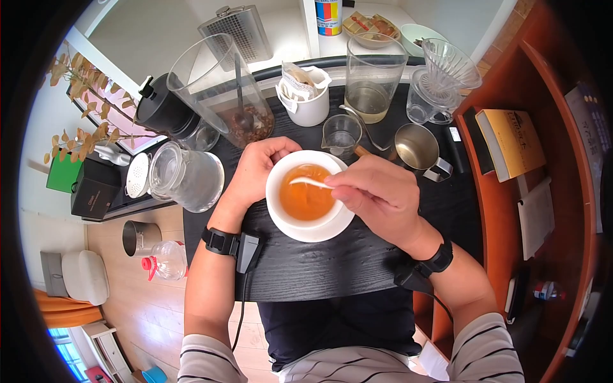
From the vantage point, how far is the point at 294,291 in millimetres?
301

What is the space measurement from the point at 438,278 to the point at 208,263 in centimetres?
34.9

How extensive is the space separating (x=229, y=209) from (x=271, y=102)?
23.3 centimetres

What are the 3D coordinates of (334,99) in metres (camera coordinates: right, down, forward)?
(0.032, -0.193, 0.350)

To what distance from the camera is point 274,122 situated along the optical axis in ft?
1.15

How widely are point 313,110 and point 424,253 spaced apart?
0.28 meters

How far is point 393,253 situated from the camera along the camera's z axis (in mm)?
302

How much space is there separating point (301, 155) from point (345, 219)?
115 millimetres

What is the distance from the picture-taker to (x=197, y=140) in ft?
1.17

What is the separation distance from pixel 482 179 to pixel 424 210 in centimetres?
25.9

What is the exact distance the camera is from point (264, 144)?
269 mm

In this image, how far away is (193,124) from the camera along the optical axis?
0.893ft

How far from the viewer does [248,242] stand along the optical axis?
0.909 ft

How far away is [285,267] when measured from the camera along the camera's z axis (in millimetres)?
308

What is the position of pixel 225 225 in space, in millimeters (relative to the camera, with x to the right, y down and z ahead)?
(-139, 41, 270)

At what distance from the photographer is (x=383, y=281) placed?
29.2 cm

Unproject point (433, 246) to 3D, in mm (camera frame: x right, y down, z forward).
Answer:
(155, 66, 226)
